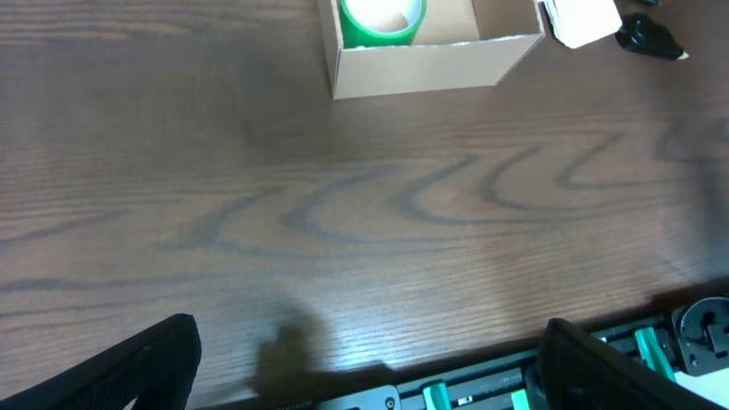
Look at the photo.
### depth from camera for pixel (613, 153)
43.7 centimeters

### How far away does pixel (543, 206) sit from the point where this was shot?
41.2 centimeters

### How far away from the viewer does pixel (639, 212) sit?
42.8 centimeters

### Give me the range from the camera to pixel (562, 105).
43.7 centimeters

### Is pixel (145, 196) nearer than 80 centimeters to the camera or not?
yes

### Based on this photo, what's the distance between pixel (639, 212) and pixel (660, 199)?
3.4 centimeters

